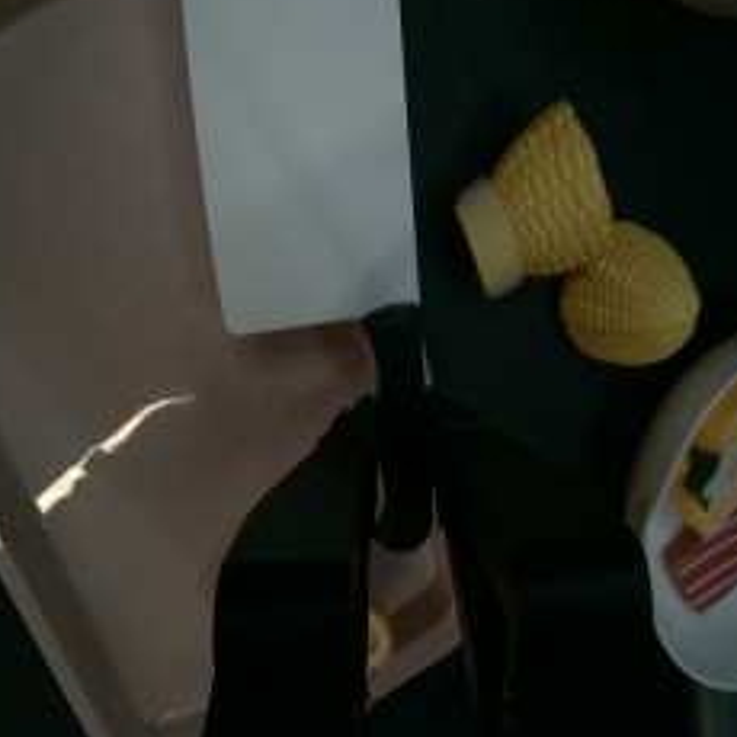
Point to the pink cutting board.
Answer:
[94,430]

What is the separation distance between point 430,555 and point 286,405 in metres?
0.076

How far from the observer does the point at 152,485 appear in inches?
6.78

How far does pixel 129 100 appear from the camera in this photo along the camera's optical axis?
148mm

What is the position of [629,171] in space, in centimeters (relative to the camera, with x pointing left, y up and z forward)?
(-9.6, 5.4, 18.1)

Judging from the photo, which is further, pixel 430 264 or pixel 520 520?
pixel 430 264

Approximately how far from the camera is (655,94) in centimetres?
17.7

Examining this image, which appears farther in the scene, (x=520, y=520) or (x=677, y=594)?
(x=677, y=594)

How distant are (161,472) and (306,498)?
10.0 cm

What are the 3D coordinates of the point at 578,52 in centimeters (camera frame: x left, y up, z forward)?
(-7.3, 8.2, 17.1)

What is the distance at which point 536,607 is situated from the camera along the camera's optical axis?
7.1cm

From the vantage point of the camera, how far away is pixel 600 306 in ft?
0.577

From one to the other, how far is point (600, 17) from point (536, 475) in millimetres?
139

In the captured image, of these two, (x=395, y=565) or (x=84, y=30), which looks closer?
(x=84, y=30)

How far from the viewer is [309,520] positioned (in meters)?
0.084

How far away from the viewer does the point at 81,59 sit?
144 mm

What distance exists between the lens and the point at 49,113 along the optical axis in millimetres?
146

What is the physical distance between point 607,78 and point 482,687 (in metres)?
0.157
